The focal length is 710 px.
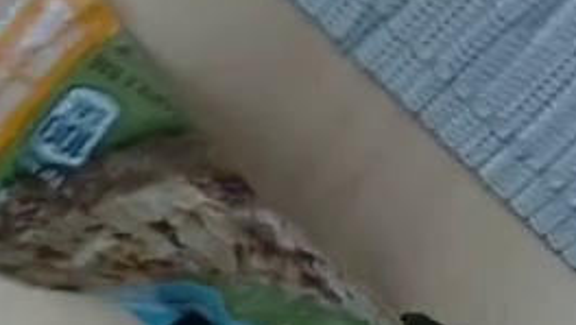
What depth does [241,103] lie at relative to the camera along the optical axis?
10.0cm

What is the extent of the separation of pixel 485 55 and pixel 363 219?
0.093ft

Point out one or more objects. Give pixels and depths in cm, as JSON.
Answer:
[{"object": "grey mat", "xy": [574, 75], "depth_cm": 10.1}]

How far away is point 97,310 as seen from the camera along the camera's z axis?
10.7 centimetres

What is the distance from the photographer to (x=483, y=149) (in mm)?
103

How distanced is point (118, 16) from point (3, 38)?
15 mm

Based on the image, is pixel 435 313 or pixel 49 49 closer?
pixel 49 49

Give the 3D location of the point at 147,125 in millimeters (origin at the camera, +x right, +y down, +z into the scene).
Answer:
(-18, -5, 92)

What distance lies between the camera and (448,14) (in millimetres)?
98

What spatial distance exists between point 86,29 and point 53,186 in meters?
0.021

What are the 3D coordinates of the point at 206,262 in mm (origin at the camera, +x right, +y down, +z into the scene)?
(-10, 13, 88)

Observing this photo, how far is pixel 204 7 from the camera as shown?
96 mm

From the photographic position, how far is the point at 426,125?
102 millimetres

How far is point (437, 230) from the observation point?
10.7cm

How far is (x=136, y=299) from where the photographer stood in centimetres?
9.3
